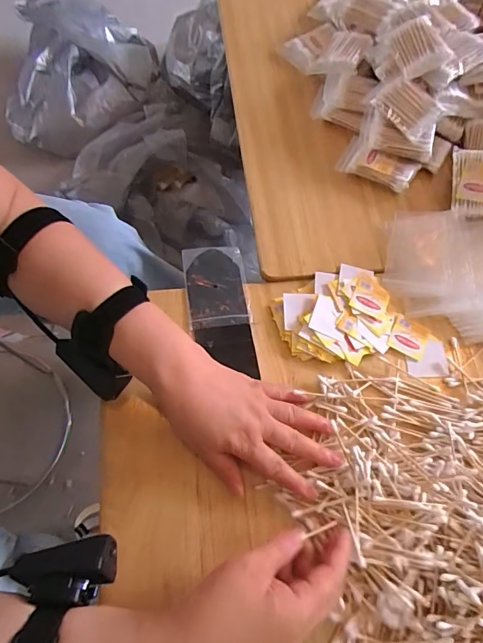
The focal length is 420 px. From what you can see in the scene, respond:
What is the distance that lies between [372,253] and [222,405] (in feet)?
0.855

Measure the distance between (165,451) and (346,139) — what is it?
44.8 cm

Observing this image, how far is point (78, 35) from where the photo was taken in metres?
1.241

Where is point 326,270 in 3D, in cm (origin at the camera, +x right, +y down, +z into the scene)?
(9.6, -5.7, 47.6)

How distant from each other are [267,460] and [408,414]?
152 millimetres

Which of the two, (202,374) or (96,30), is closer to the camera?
(202,374)

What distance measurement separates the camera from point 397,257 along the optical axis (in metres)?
0.482

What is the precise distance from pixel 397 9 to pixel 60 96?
0.924 metres

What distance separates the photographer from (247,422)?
1.192 feet

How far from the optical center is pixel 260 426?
0.368m

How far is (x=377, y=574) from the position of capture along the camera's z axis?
33.1cm

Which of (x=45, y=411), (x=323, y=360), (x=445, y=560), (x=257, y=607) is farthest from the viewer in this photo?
(x=45, y=411)

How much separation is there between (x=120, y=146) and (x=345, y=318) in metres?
0.796

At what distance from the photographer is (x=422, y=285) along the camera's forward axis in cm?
46.0

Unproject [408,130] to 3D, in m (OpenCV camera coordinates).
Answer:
(0.201, -0.228, 0.507)

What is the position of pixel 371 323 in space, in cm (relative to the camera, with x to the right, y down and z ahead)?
(14.0, 0.3, 44.7)

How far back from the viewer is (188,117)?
1.191m

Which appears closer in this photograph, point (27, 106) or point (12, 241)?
point (12, 241)

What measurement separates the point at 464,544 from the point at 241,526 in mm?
189

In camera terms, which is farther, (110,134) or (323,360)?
(110,134)

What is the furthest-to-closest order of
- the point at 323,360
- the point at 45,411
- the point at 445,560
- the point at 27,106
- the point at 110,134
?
the point at 27,106 → the point at 110,134 → the point at 45,411 → the point at 323,360 → the point at 445,560

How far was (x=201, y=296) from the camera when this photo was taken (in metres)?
0.463

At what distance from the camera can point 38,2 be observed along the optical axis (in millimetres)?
1228
